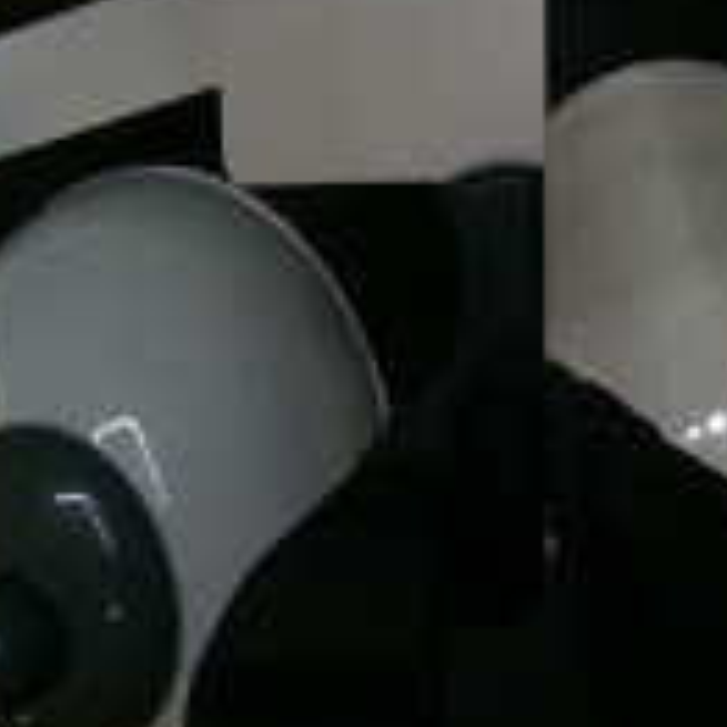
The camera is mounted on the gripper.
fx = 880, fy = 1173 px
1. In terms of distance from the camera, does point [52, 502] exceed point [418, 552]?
yes
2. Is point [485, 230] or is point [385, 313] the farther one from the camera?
point [385, 313]
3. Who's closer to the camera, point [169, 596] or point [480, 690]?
point [169, 596]
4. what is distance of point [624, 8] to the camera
8.2 inches
